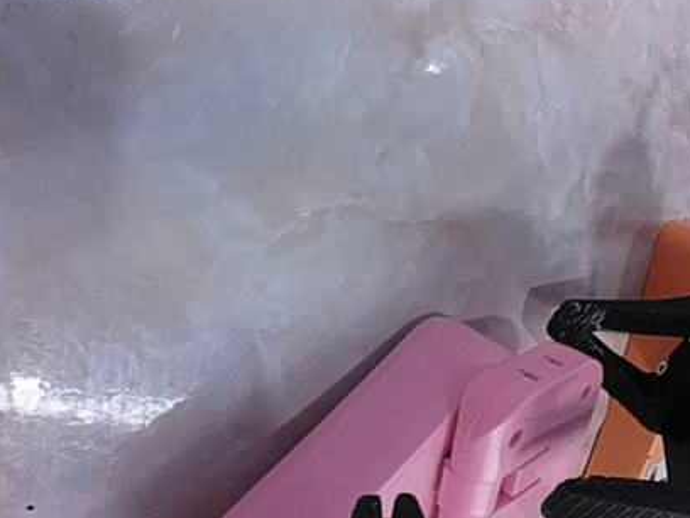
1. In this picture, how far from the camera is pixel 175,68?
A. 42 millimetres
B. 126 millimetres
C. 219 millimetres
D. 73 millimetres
B. 126 millimetres
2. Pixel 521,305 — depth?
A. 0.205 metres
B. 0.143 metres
A. 0.205 metres
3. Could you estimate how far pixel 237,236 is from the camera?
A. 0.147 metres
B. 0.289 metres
A. 0.147 metres
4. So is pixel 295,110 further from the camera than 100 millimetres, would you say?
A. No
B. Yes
B. Yes
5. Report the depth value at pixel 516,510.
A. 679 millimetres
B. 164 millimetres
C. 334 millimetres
B. 164 millimetres
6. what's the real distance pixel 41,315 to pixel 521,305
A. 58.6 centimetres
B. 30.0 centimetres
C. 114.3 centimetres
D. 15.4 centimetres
D. 15.4 centimetres
